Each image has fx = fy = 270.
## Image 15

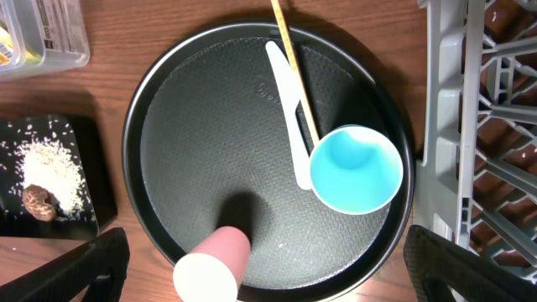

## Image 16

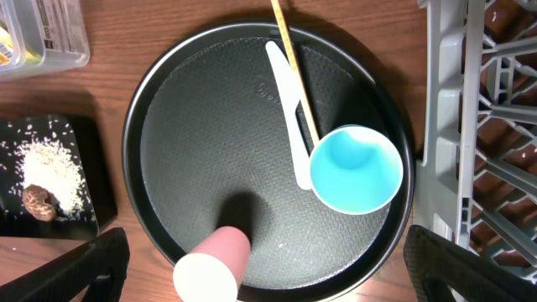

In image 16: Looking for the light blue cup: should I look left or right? right
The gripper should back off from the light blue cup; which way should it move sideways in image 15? left
